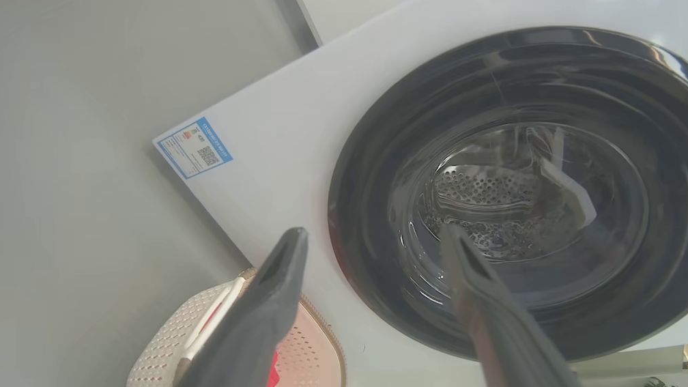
Operator: From the camera, how far is the basket located at <155, 368> (cm)? A rough figure will do.
Robot: 38
Operator: At what distance from the camera does pixel <76, 201> appear (cm)? A rough figure will do.
Robot: 45
Operator: Say which is more distant from the camera: pixel <642, 218> or pixel <248, 197>.
Robot: pixel <248, 197>
Operator: I'm trying to tell which is farther from the camera, pixel <48, 327> or pixel <125, 115>.
Robot: pixel <125, 115>
Operator: Can you tell how far pixel <654, 87> is from the camera (cm)? A rough figure will do.
Robot: 27
Operator: Tell me the distance between the camera and pixel <151, 136>. (in cm) A rough figure will do.
Robot: 57
Operator: How far apart are pixel <76, 201> and the basket located at <155, 368> in real space, point to point (cm)? A rough figure will do.
Robot: 24
